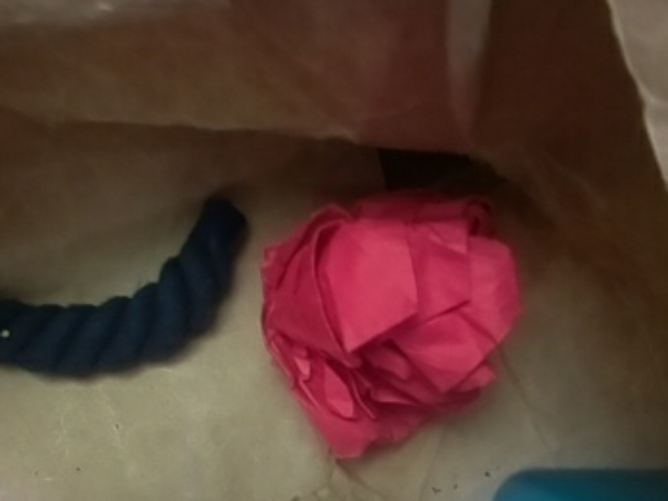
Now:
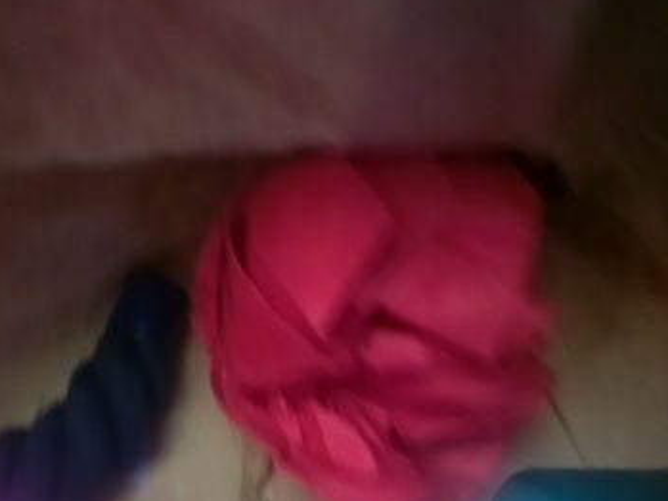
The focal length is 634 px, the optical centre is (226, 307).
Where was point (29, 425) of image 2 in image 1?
[131, 295]
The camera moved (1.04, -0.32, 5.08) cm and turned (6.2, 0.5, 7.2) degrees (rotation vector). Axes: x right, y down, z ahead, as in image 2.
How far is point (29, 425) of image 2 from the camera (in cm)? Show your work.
Match in image 1: (131, 295)
Lens distortion: small
With the camera's turn undone = (131, 295) rotated by (-6.2, -0.5, -7.2) degrees = (128, 376)
Parallax in x = 128 - 29 = 99 px
Pixels from centre = 128 - 226 = -98 px
Depth = (focal length * move right - pixels from centre * move ahead) / parallax = (634 * 1.04 - (-98) * 5.08) / 99 = (659.36 - (-497.84)) / 99 = 1157.2 / 99 = 11.7 cm
